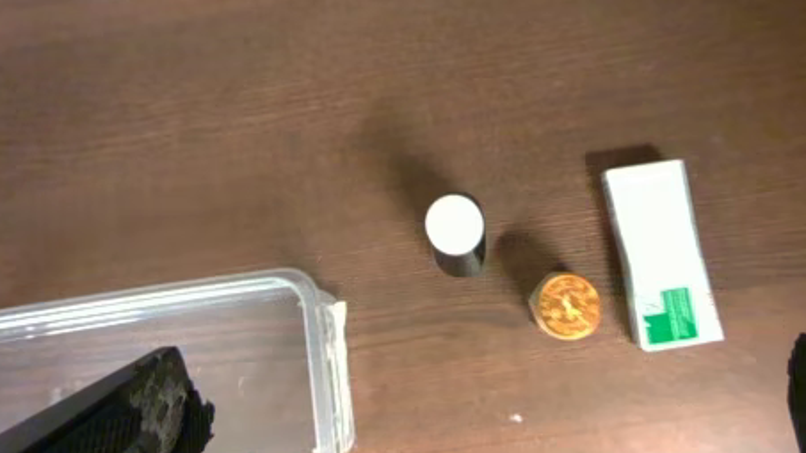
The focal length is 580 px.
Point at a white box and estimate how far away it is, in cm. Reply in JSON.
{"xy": [675, 320], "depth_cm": 37.4}
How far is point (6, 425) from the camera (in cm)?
39.9
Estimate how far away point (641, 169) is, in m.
0.40
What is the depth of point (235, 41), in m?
0.46
